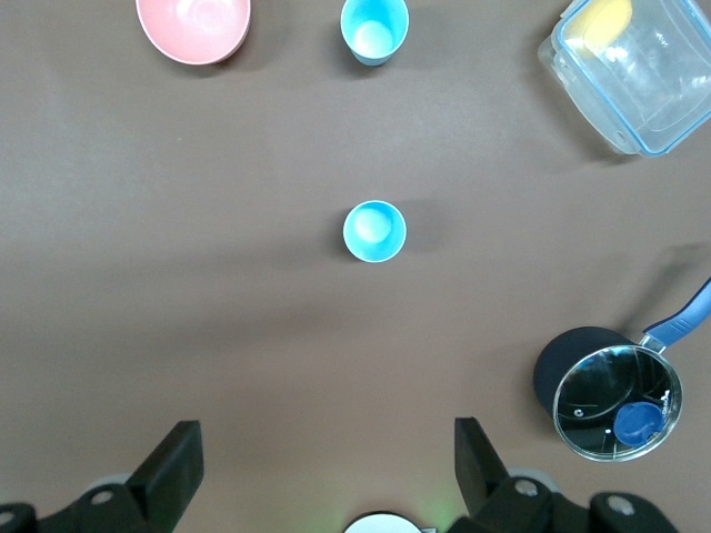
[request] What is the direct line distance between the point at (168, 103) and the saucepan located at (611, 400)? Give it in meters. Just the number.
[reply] 0.726
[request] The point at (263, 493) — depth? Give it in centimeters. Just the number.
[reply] 70.7
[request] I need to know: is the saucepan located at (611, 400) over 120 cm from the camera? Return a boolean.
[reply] false
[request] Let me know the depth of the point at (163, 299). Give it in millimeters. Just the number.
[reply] 636
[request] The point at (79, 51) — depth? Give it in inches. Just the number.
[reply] 22.1
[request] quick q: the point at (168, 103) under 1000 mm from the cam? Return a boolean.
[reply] true
